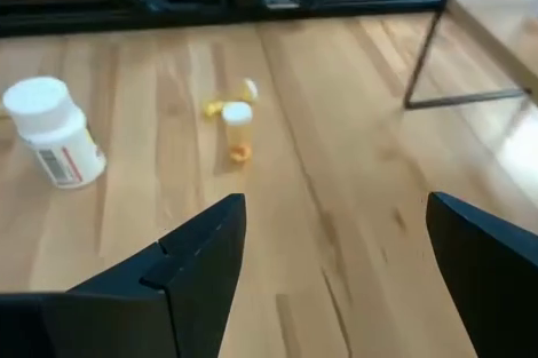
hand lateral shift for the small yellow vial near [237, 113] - 8 centimetres left
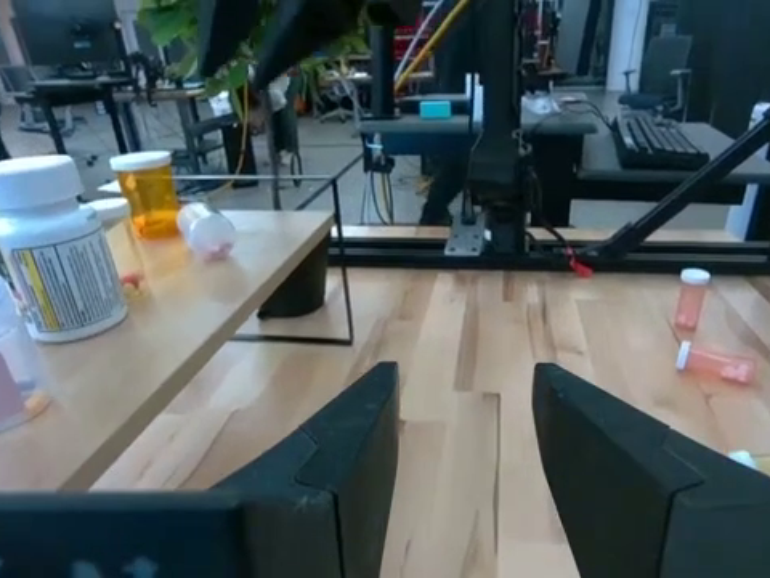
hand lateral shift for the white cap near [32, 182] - 20 centimetres left
